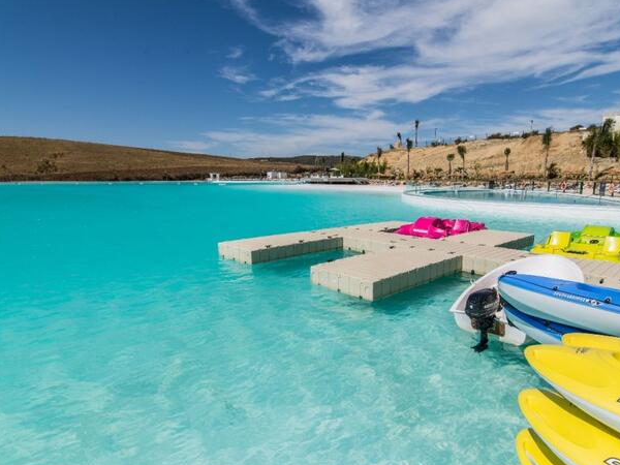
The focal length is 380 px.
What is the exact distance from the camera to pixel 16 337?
7.60m

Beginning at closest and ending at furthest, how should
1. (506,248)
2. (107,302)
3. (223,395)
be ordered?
(223,395)
(107,302)
(506,248)

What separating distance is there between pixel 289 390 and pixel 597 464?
3.70 metres

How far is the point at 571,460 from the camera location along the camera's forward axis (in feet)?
9.53

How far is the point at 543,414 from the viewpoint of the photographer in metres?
3.43

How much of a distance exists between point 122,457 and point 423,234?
37.2 feet

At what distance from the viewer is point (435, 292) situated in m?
9.06

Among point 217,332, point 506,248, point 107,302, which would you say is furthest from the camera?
point 506,248

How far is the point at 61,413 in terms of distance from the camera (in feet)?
16.9

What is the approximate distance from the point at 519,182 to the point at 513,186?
6.84 m

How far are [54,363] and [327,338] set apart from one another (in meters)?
4.59

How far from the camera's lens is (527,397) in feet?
12.3

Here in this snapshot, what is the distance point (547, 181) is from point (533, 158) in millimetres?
33650

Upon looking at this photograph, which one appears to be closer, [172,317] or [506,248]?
[172,317]

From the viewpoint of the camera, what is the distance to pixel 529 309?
5290mm

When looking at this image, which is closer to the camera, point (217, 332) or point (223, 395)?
point (223, 395)

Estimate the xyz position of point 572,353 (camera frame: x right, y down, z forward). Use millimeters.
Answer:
(2702, 1248, 3773)

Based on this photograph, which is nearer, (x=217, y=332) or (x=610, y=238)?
(x=217, y=332)

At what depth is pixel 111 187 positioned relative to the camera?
72.8m

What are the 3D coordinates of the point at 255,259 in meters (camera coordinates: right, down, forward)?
(-1.70, 0.89, 12.27)

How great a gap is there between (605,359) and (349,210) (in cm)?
2639

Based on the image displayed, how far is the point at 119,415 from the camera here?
16.5 ft

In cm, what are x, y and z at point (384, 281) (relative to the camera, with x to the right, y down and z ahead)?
(174, 114, 868)
